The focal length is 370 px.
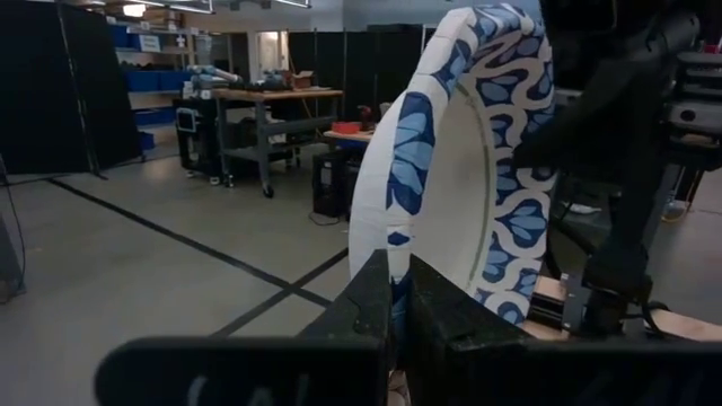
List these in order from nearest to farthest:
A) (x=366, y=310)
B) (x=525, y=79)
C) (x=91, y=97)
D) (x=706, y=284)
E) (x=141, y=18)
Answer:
(x=366, y=310)
(x=525, y=79)
(x=706, y=284)
(x=91, y=97)
(x=141, y=18)

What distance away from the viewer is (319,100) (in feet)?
13.445

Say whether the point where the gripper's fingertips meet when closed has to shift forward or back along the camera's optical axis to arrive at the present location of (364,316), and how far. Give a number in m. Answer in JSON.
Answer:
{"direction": "back", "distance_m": 0.043}

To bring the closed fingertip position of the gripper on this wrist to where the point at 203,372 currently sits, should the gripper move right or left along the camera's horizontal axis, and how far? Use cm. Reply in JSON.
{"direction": "left", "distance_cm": 2.5}

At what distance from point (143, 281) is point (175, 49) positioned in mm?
3642

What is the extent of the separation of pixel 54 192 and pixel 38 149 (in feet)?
1.398

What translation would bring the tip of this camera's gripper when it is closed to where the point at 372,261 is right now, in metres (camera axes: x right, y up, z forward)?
(-0.008, 0.005, -0.015)

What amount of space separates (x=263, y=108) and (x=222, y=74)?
1.931 feet

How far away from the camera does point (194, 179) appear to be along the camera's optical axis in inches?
162.24

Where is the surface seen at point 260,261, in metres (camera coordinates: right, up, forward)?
(-0.712, -0.378, 2.521)

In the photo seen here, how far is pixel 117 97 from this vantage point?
388.2 cm

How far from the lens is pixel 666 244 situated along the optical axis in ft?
9.532

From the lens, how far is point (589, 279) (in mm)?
619

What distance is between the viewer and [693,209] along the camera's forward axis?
3645mm

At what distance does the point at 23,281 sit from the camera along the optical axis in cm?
208.9

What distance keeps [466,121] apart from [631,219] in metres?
0.530

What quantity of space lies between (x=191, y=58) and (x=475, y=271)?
544.7 cm

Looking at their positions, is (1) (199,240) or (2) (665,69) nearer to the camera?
(2) (665,69)

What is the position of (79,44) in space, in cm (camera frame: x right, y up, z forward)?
(-277.3, 158.2, 353.1)

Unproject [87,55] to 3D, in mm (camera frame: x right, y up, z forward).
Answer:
(-2745, 1499, 3595)

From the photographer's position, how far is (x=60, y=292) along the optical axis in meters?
2.060

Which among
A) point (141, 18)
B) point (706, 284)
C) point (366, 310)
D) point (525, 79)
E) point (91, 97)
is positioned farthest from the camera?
point (141, 18)

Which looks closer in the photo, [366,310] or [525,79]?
[366,310]

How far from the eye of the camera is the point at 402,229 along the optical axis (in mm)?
96

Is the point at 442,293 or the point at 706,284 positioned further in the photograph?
the point at 706,284

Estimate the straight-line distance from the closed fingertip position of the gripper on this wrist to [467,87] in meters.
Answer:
0.105

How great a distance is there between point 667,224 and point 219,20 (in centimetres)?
559.7
